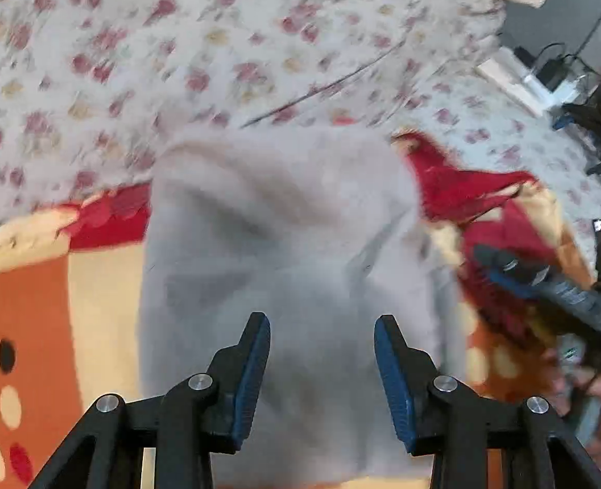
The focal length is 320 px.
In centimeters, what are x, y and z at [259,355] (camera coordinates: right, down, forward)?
(-1.3, 3.6, 9.8)

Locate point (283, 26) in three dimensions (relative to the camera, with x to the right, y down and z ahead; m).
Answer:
(-0.026, -0.274, 0.335)

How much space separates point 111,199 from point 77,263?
0.09 m

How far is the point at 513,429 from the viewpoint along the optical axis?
0.06 m

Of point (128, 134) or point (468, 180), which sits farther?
point (468, 180)

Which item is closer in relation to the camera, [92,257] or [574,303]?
[574,303]

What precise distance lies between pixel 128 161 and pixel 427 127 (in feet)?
1.34

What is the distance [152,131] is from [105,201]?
3.89 inches

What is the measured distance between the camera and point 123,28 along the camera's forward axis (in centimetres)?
25.5

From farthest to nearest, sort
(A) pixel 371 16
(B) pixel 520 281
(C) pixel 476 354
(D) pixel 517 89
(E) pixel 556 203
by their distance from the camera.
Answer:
1. (D) pixel 517 89
2. (A) pixel 371 16
3. (E) pixel 556 203
4. (C) pixel 476 354
5. (B) pixel 520 281

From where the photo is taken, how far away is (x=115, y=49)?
261 mm

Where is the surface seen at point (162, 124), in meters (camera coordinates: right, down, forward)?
(-0.157, -0.135, 0.318)

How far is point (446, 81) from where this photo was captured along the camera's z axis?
0.45 metres

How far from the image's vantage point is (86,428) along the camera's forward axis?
5.6 centimetres

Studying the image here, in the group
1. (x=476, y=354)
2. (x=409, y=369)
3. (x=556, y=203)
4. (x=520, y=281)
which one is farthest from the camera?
(x=556, y=203)

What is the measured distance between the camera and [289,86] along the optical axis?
14.40 inches

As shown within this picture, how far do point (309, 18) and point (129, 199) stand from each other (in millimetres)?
321

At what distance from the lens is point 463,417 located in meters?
0.06

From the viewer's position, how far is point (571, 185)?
1.165 feet

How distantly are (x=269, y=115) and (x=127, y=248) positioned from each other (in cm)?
22.9

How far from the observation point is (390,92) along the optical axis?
1.420 ft

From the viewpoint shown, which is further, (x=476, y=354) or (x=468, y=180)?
(x=468, y=180)

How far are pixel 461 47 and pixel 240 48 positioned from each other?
0.42m
